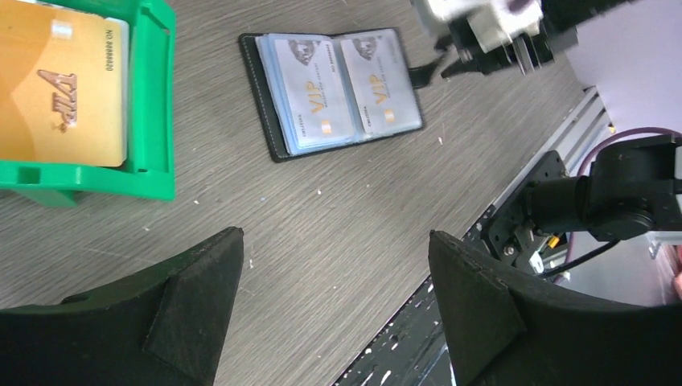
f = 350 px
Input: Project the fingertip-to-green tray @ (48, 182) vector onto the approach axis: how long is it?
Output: 0.9 centimeters forward.
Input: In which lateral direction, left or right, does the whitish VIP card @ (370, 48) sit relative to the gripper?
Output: right
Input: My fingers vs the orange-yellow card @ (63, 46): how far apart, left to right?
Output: 14.6 centimeters left to line up with the orange-yellow card @ (63, 46).
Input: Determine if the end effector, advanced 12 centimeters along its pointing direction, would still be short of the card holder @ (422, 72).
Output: yes
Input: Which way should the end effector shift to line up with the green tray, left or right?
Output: Left for the green tray.
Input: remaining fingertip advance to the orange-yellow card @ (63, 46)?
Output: 9.7 centimeters more.
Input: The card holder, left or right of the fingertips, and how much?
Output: Estimate: 8.9 centimeters right.
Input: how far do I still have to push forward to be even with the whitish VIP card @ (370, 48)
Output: Around 22.7 centimeters to go.
